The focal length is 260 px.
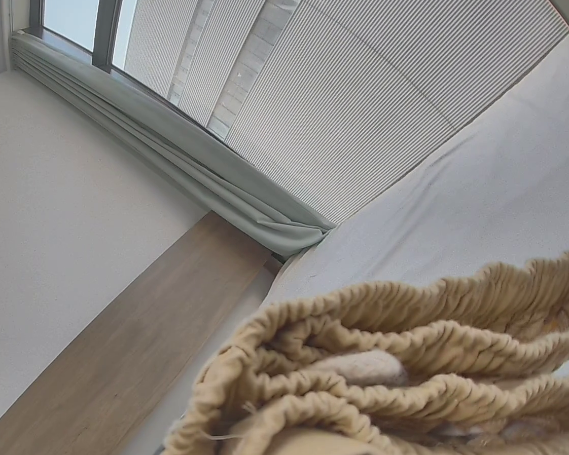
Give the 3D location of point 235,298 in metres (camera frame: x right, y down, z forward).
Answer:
(-0.213, 0.313, 1.124)

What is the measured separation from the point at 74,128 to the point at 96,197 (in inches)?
22.68

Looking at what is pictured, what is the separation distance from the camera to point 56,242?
0.84m

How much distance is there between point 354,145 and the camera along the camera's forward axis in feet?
3.51

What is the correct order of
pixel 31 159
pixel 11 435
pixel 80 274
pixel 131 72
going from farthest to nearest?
pixel 131 72, pixel 31 159, pixel 80 274, pixel 11 435

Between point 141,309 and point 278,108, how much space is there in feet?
3.28

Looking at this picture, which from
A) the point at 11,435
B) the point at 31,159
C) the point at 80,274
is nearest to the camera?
the point at 11,435

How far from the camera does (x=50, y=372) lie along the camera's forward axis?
0.56 meters

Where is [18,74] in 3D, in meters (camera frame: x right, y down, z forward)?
(-1.866, -1.309, 1.229)

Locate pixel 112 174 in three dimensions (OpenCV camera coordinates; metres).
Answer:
(-0.865, -0.310, 1.182)

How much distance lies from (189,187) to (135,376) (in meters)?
0.88

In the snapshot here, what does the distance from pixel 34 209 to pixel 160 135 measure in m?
0.70

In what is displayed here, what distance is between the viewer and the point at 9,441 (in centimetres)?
34.9

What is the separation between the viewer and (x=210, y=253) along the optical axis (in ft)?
3.88

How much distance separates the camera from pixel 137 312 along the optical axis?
857 mm

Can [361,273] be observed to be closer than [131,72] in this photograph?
Yes

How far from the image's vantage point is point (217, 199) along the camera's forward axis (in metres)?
1.22

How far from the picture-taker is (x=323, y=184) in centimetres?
120.5

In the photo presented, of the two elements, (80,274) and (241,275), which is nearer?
(80,274)

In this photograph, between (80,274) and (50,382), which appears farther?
(80,274)

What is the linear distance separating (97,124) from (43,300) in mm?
1129

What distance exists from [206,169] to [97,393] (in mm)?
1032

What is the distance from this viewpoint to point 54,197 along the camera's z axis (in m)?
0.94
